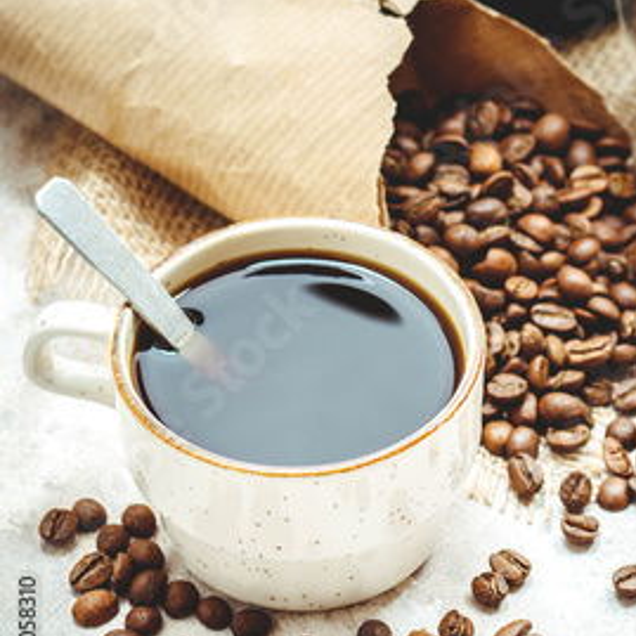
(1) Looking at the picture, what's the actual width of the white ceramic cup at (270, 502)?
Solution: I'd put it at 0.094 metres.
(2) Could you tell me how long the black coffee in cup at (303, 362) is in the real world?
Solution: About 0.080 metres.
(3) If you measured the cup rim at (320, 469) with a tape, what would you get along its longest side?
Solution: Probably 0.087 metres.
